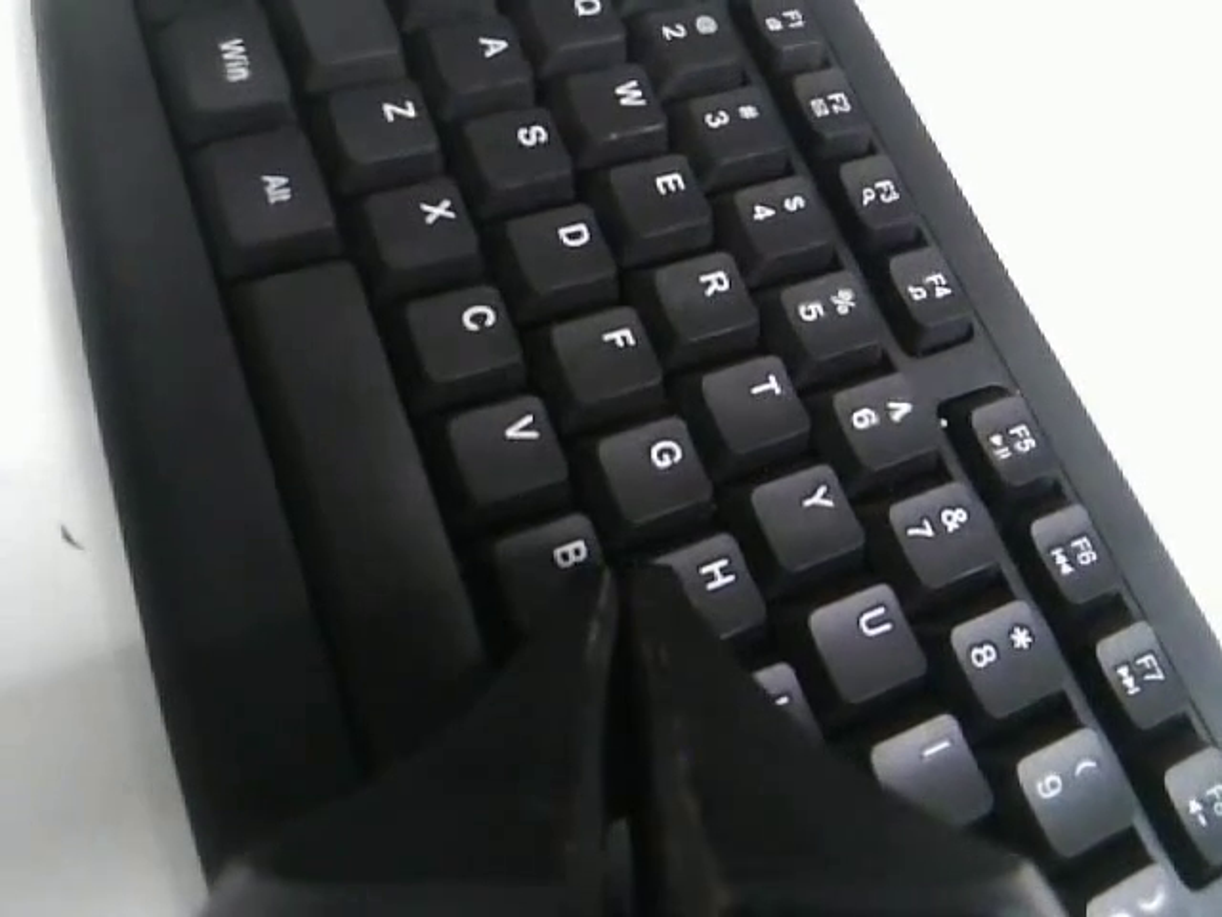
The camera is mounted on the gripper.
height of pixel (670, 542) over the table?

20mm

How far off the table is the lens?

146mm

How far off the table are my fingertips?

25mm

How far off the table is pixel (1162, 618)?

23mm

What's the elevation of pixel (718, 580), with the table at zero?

22mm

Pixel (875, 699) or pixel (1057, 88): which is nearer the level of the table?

pixel (1057, 88)

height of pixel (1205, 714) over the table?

23mm

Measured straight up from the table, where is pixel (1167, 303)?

0mm

